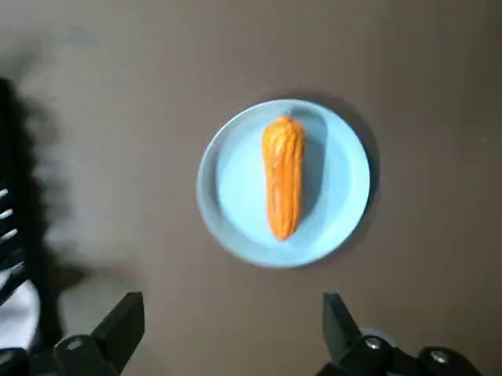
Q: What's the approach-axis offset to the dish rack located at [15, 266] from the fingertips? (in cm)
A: 16.9 centimetres
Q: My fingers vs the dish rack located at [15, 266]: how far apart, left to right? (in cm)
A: left: 25.2 centimetres
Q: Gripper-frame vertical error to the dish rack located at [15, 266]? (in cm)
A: down: 5.0 centimetres
